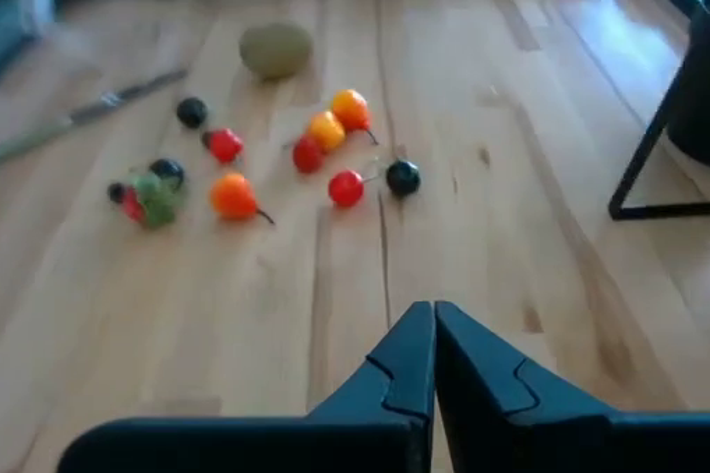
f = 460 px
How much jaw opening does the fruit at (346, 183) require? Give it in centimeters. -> 2.4 centimeters
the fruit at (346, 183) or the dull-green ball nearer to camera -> The fruit
